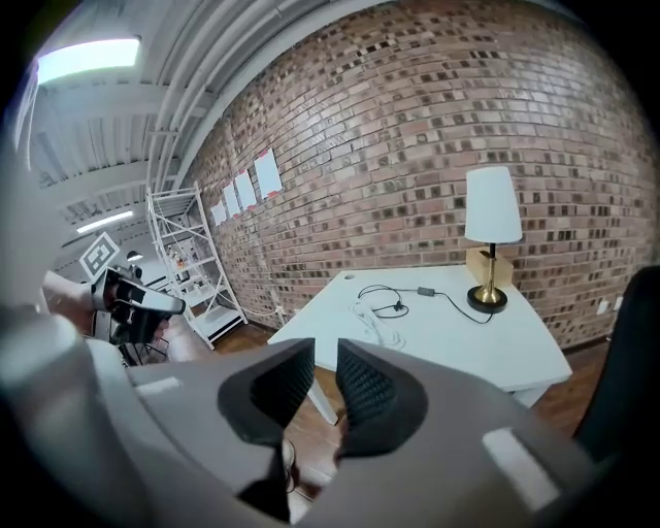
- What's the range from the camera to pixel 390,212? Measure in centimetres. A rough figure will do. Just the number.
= 70
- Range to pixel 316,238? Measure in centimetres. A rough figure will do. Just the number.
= 96
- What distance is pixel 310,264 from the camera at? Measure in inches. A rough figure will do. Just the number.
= 41
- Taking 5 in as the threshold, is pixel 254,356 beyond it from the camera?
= nope
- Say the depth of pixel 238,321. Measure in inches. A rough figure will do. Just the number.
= 76
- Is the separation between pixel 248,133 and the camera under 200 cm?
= yep
